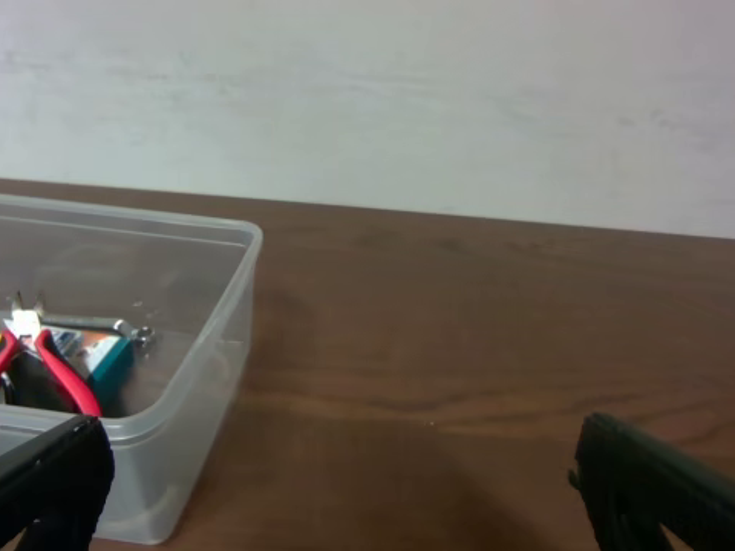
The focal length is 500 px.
Question: Relative to my fingertips, how far to the side is the container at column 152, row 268? Round it.
Answer: 0.13 m to the left.

Question: In the approach direction, what's the distance between the fingertips and the container? Round it.
Answer: Approximately 0.25 m.

